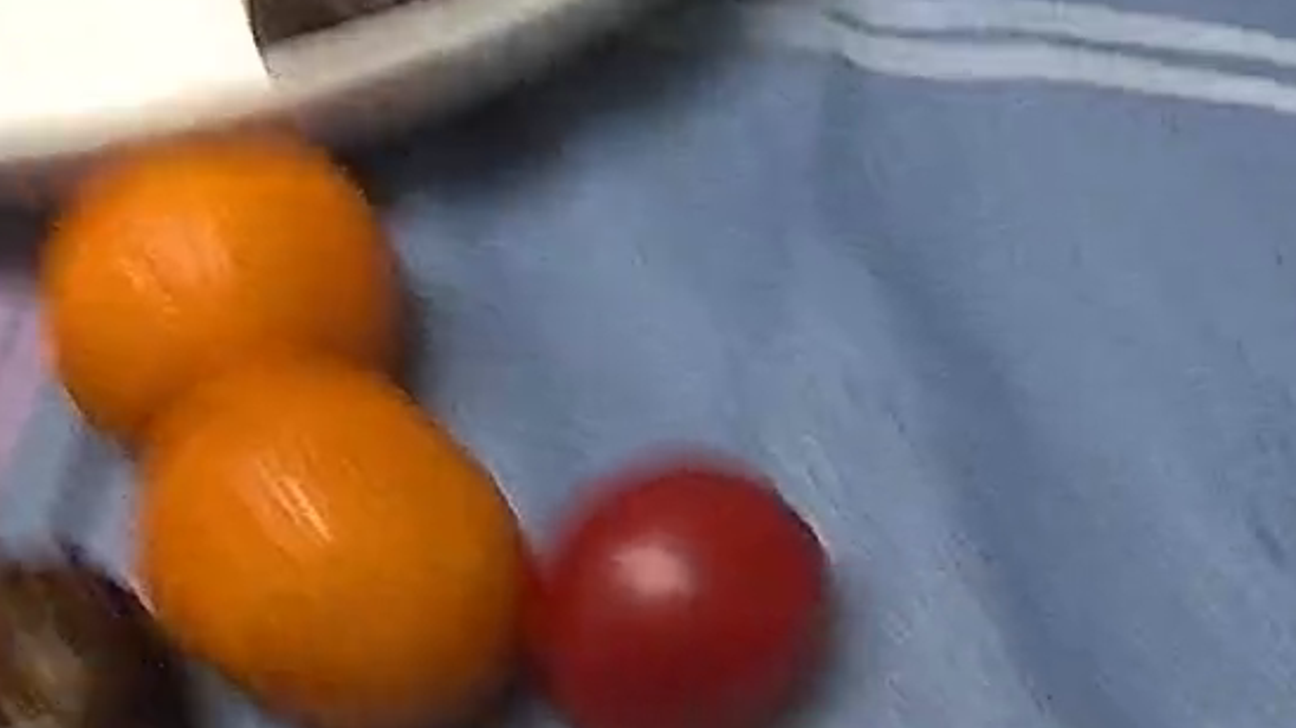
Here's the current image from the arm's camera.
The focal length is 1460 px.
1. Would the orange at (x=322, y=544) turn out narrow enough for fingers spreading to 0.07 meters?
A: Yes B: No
A: Yes
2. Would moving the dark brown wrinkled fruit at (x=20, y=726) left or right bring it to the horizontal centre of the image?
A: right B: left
A: right
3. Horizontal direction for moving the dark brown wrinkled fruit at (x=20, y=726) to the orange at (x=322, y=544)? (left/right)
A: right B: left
A: right
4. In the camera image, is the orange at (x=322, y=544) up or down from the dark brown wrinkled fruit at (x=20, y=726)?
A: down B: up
B: up
